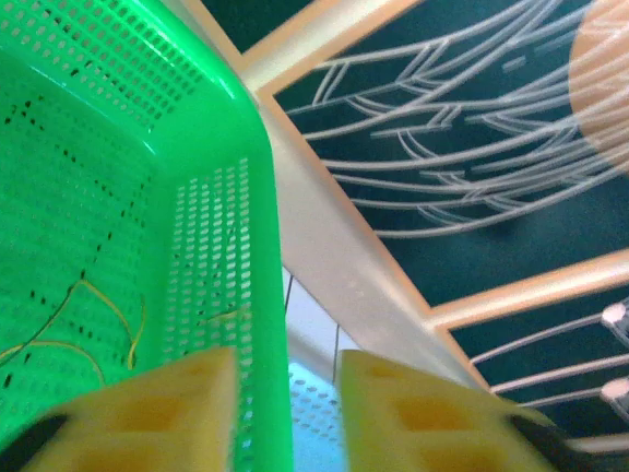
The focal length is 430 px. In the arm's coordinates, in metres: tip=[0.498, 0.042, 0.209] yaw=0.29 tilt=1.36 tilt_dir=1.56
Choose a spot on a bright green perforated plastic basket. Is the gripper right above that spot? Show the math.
Bright green perforated plastic basket: at (96, 166)
Where the gripper would land: left of the picture
Offset right in the picture ≈ 0.014 m
Offset up in the picture ≈ 0.204 m
Picture right, in the arm's axes = (cos(yaw), sin(yaw)) = (cos(0.29), sin(0.29)) = (0.958, 0.286)
Picture up, in the arm's axes = (-sin(yaw), cos(yaw)) = (-0.286, 0.958)
Move = offset right * picture right + offset up * picture up = 0.014 * (0.958, 0.286) + 0.204 * (-0.286, 0.958) = (-0.045, 0.199) m
New position = tip + move = (0.498, 0.042) + (-0.045, 0.199) = (0.453, 0.241) m
Distance to move = sqrt((-0.045)^2 + 0.199^2) = 0.204 m
Lined up (within 0.02 m)? 0.204 >= 0.02, so no
